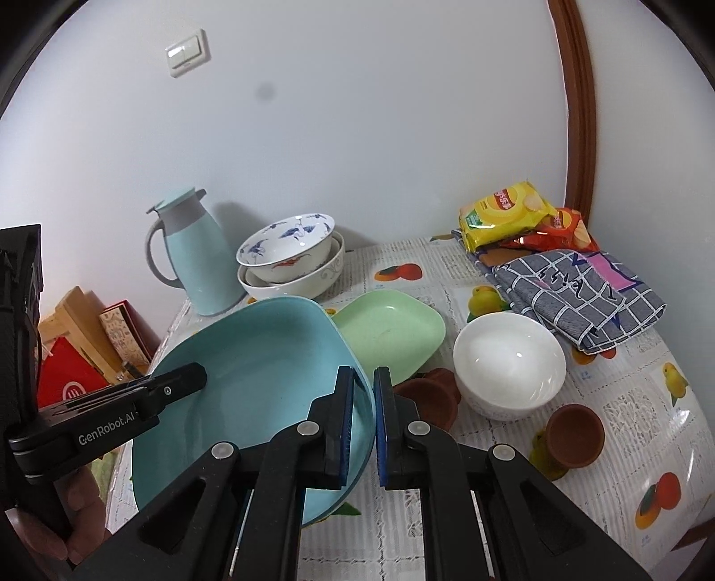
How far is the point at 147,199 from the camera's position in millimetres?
447

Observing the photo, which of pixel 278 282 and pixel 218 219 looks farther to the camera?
pixel 218 219

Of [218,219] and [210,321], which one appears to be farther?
[218,219]

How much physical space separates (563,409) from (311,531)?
27.2cm

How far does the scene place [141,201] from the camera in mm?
446

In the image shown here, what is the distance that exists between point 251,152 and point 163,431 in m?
0.49

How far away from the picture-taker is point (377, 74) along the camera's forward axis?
0.37 metres

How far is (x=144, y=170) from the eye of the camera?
40.5 cm

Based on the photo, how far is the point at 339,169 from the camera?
48.0 cm

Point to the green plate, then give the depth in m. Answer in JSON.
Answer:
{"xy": [393, 331], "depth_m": 0.370}

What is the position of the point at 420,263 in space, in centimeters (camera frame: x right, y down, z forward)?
(10.3, -7.5, 48.8)

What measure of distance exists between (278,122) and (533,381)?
0.56 meters

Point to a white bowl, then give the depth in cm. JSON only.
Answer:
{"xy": [510, 362], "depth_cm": 28.0}

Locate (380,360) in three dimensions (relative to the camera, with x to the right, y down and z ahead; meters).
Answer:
(0.022, 0.069, 0.336)

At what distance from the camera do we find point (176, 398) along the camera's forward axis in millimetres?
130

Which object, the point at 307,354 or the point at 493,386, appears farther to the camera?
the point at 493,386

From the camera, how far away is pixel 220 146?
0.42 m

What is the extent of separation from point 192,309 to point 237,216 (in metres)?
0.22

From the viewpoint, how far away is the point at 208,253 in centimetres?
42.8
